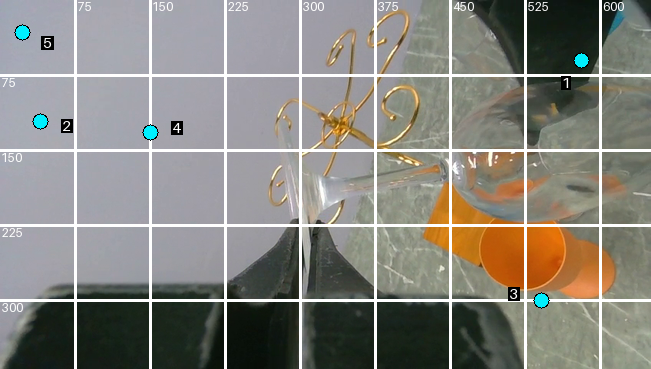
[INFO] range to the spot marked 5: 46 centimetres
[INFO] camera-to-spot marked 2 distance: 49 centimetres
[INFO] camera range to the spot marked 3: 45 centimetres
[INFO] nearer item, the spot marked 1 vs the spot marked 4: The spot marked 1
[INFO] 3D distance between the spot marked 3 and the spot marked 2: 76 centimetres
